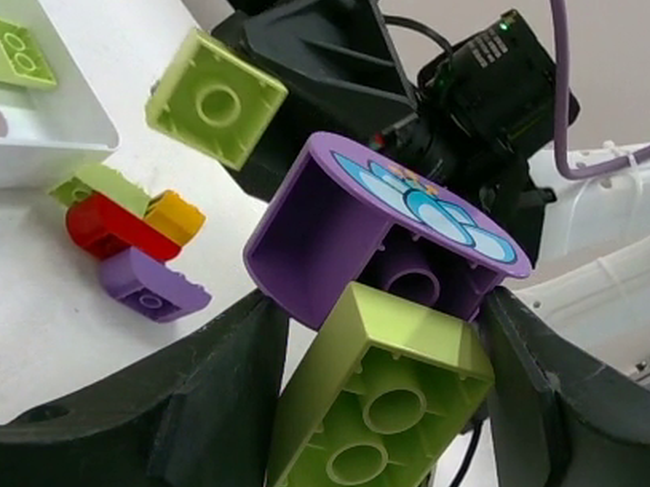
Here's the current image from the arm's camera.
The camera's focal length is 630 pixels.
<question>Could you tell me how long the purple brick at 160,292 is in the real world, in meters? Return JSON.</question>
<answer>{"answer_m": 0.060}</answer>
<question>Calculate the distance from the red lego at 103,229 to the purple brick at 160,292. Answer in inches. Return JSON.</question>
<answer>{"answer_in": 2.0}</answer>
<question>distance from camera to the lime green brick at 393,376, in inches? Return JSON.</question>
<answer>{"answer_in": 4.8}</answer>
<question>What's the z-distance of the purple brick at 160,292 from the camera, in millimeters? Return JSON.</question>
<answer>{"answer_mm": 376}</answer>
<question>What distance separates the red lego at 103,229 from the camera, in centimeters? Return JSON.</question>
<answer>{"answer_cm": 36.1}</answer>
